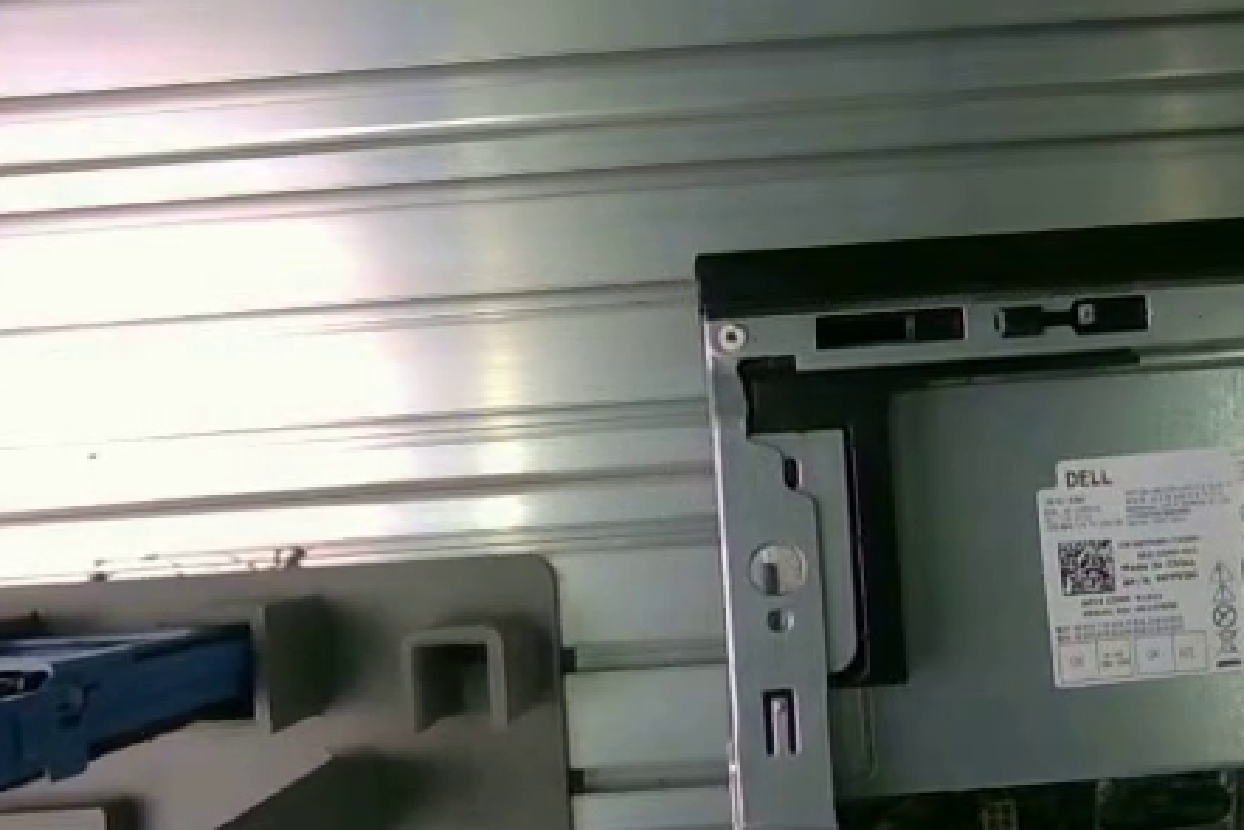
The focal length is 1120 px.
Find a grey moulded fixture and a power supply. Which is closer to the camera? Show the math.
Grey moulded fixture: at (392, 792), depth: about 36.1 cm
Power supply: at (1177, 592), depth: about 20.9 cm
Depths: 20.9 < 36.1
Closer: power supply
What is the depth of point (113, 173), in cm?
37.6
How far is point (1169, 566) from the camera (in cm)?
21.0
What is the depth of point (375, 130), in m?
0.38
